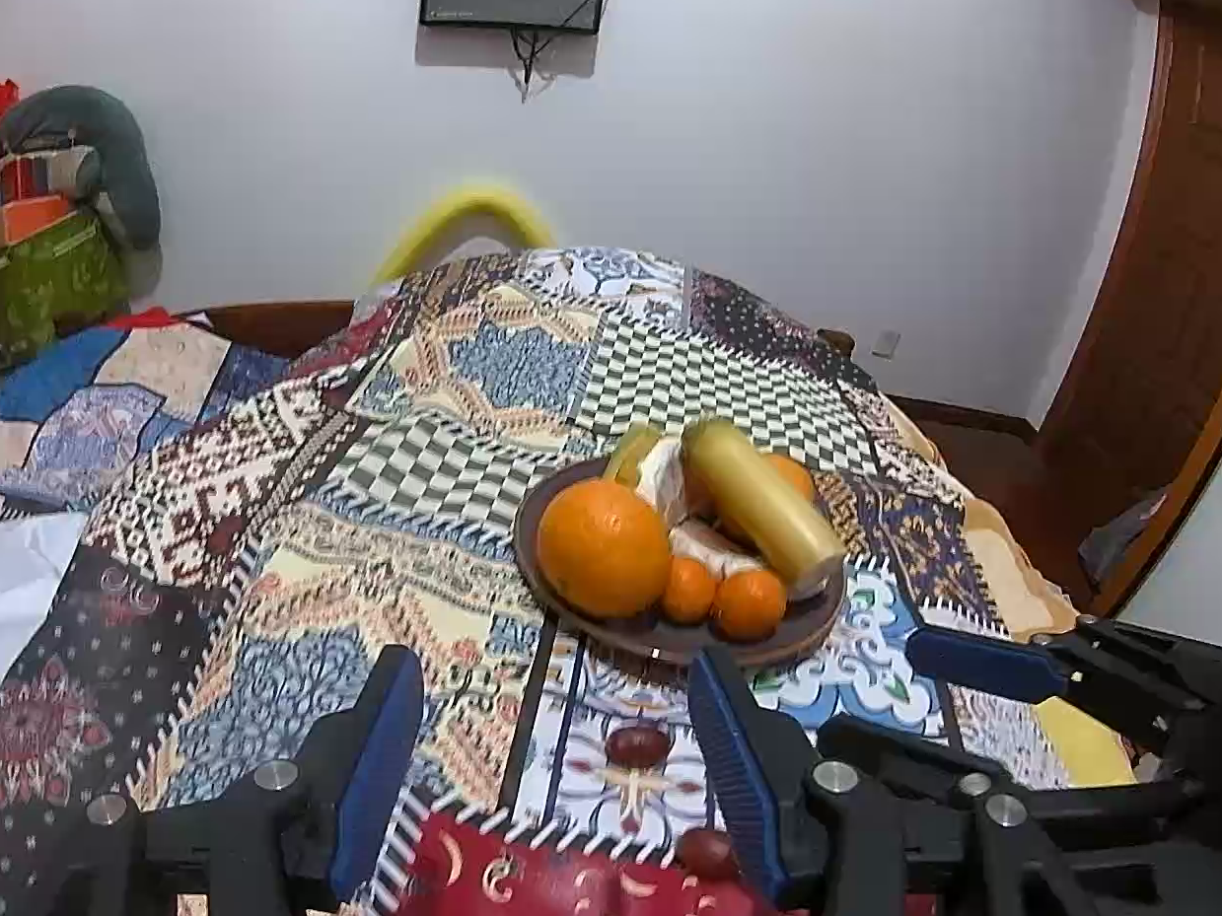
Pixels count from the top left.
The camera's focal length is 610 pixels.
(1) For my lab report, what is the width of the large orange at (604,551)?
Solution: 67 millimeters
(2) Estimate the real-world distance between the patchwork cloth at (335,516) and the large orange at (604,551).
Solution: 158 millimeters
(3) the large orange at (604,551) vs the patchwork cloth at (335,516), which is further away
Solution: the patchwork cloth
